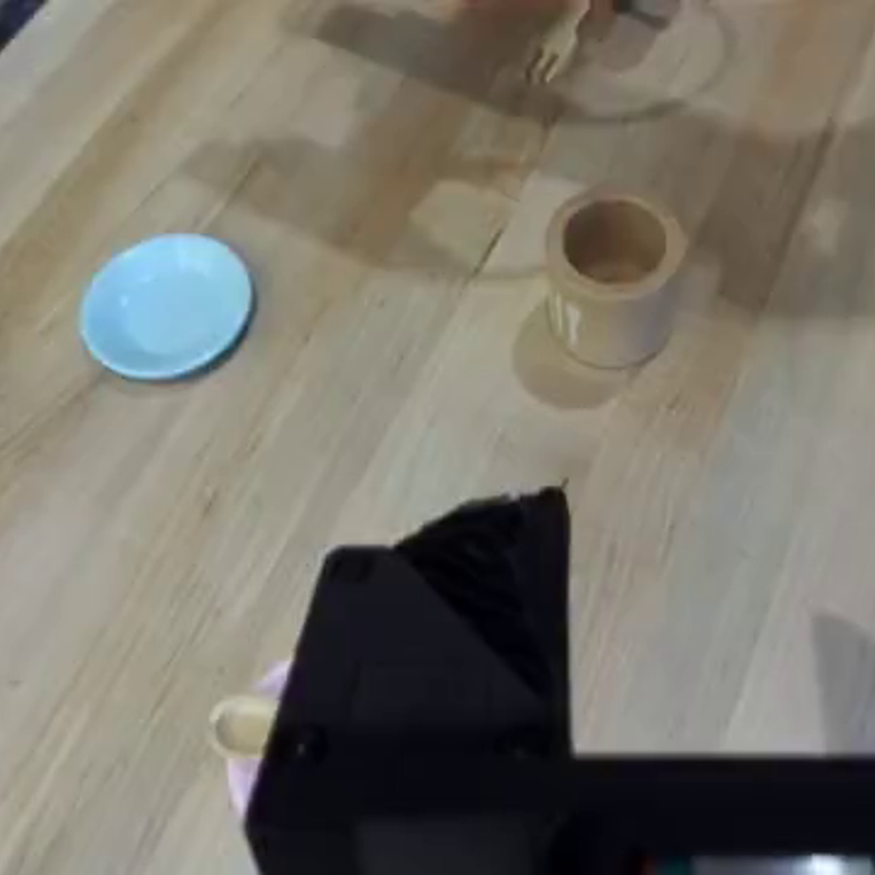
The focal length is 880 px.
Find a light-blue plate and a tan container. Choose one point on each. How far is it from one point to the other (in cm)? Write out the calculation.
Light-blue plate: pixel (171, 292), depth ≈ 42.5 cm
Tan container: pixel (613, 234), depth ≈ 38.7 cm
Difference in the image plane ≈ 21.1 cm
Depth difference = 42.5 − 38.7 = 3.8 cm
Distance = √(difference in the image plane² + depth difference²) = √(21.1² + 3.8²) = 21.4 cm
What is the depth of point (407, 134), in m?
0.470
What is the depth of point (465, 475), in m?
0.387
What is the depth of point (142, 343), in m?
0.413
